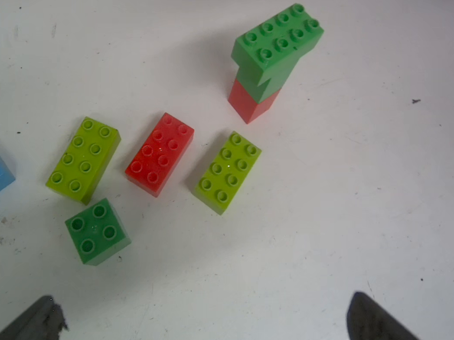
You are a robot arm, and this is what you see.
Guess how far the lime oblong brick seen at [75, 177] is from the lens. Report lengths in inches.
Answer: That's 9.3 in.
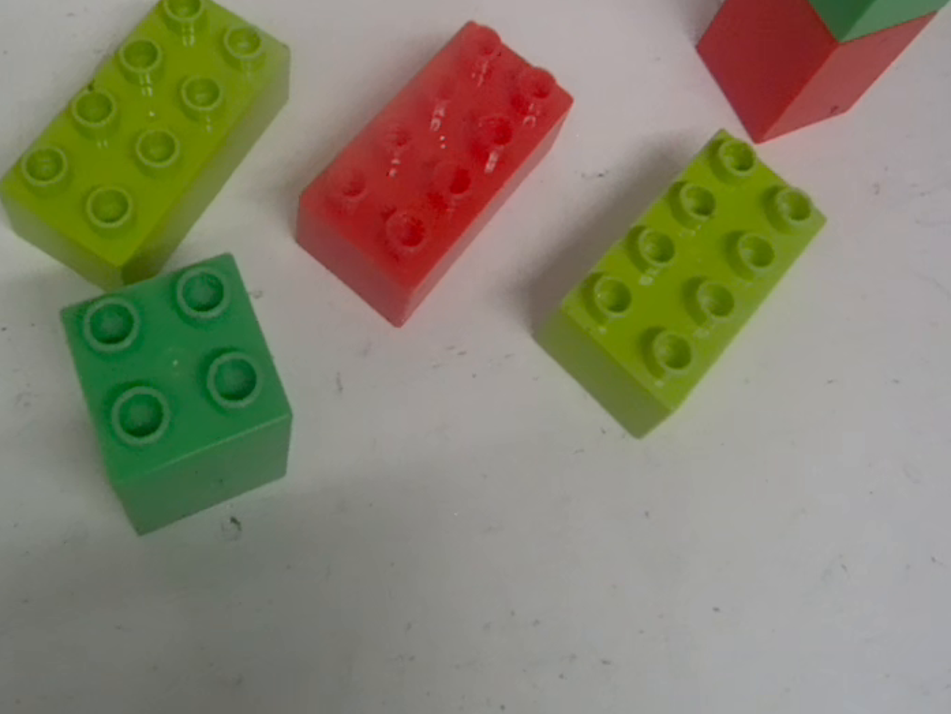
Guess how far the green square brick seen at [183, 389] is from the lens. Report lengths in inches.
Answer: That's 6.1 in.
